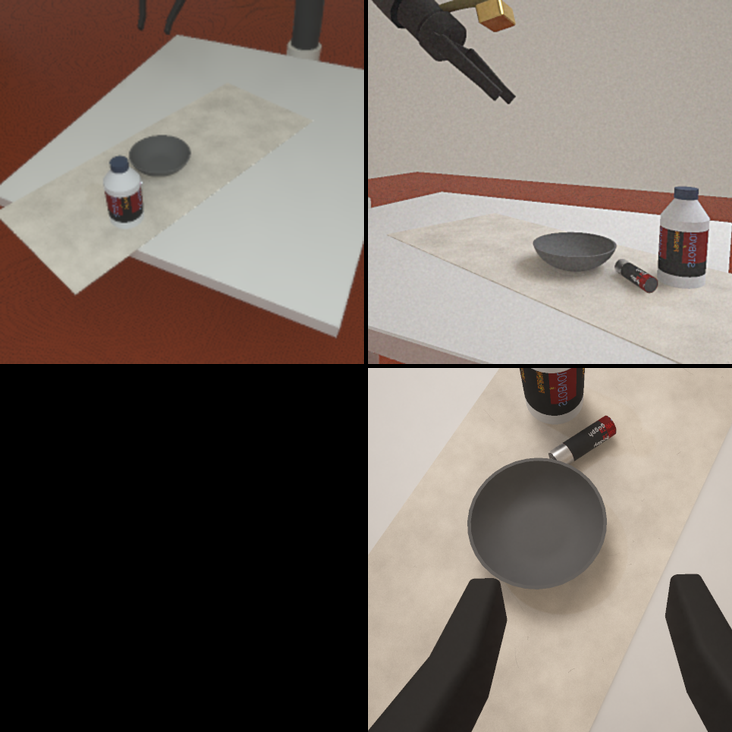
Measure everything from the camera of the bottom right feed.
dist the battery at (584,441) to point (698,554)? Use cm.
Around 15.6 cm.
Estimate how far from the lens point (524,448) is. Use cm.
Depth: 36.9 cm.
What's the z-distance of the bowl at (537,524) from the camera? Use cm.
Depth: 34.3 cm.
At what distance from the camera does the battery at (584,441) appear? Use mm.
The depth is 345 mm.
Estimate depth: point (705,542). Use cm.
Point (705,542) sits about 33.5 cm away.
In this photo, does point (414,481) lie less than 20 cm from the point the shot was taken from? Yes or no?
no
